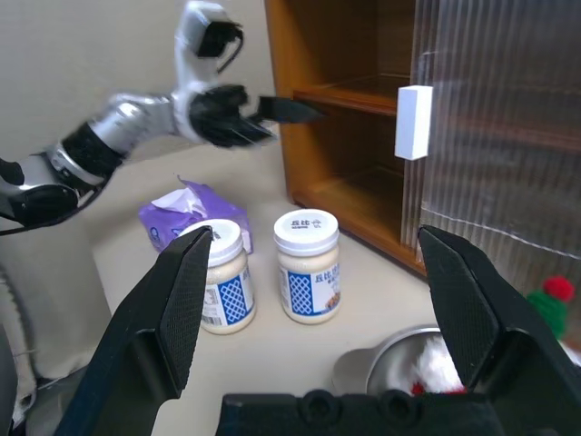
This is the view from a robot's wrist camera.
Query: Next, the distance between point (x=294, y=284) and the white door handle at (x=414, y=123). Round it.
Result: approx. 6 inches
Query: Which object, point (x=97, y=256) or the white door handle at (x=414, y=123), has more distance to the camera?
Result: point (x=97, y=256)
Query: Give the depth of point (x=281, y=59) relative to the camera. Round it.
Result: approx. 16 inches
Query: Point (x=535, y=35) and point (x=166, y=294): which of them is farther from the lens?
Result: point (x=535, y=35)
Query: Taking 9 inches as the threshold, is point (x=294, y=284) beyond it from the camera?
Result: yes
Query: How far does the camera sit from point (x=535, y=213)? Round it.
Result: approx. 10 inches
